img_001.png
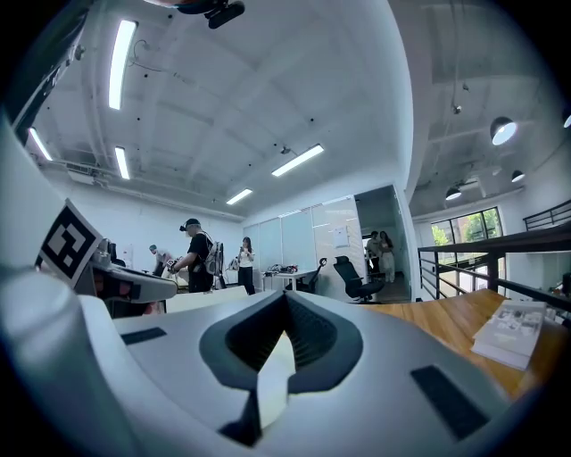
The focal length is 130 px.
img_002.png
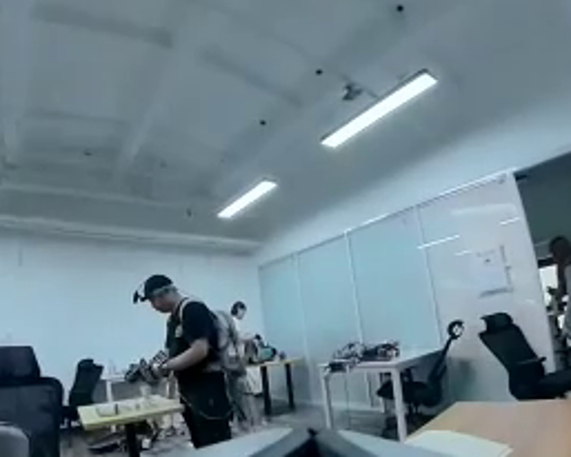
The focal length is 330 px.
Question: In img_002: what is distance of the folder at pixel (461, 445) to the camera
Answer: around 0.54m

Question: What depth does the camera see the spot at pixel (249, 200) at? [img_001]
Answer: around 5.33m

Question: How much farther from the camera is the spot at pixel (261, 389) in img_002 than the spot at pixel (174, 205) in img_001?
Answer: 1.20m

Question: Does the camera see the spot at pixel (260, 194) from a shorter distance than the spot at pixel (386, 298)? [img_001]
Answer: nope

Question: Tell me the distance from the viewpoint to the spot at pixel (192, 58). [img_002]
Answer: around 3.13m

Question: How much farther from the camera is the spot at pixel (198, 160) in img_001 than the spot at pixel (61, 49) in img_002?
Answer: 0.51m

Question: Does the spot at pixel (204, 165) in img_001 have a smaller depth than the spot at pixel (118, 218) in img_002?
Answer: yep

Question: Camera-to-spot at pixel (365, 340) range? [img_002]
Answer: around 3.98m

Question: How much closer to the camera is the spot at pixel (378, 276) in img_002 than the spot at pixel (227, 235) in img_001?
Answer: 0.95m

